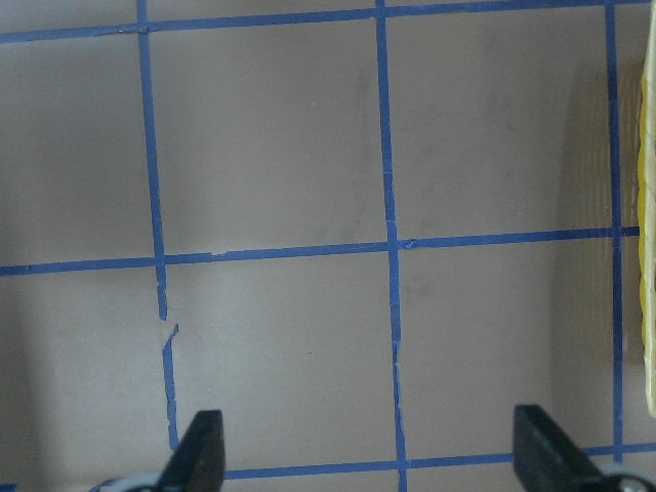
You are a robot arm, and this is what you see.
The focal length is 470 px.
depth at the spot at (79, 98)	0.478 m
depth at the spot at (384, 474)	0.515 m
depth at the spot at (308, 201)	0.492 m
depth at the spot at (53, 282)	0.495 m
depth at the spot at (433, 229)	0.496 m
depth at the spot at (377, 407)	0.509 m
